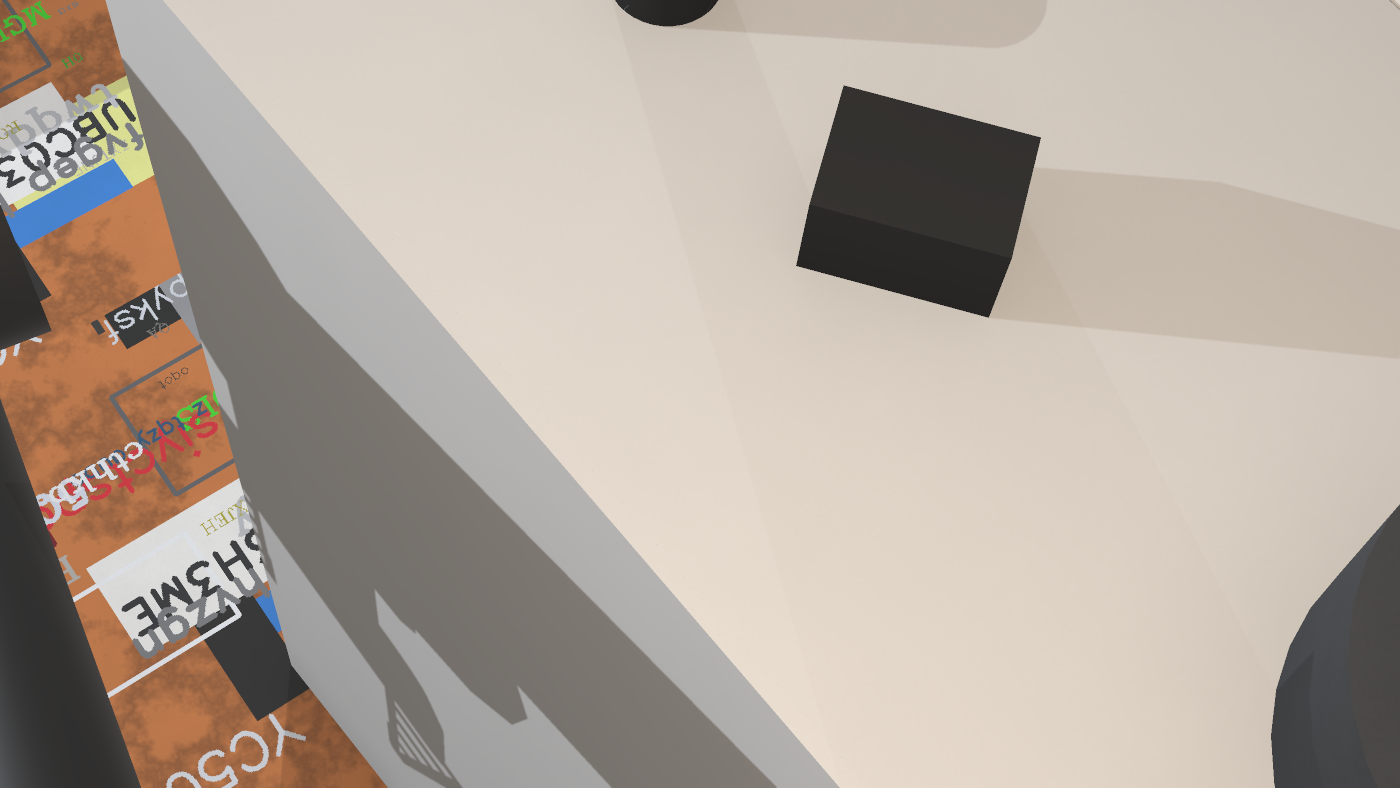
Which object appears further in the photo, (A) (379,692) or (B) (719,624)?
(A) (379,692)

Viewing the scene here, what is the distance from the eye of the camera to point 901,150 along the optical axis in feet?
1.584

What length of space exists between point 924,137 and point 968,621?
9.8 cm

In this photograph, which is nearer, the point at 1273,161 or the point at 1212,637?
the point at 1212,637

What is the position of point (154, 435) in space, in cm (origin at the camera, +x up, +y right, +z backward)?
(-1.8, -23.9, -104.5)

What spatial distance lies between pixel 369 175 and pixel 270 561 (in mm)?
400

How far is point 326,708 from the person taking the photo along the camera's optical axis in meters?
0.995

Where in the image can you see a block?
[918, 201]

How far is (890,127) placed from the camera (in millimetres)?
485

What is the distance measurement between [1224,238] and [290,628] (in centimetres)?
52.6

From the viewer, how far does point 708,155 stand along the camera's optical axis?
0.510m

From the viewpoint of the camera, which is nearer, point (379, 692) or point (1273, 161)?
point (1273, 161)

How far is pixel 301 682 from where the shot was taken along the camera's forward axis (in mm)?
1002

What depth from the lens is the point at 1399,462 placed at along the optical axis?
49.0cm

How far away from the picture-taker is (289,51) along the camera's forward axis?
0.514 m

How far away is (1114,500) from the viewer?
482 mm

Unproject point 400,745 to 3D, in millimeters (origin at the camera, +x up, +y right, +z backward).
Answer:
(-131, -111, -886)

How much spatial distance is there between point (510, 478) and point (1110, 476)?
129mm
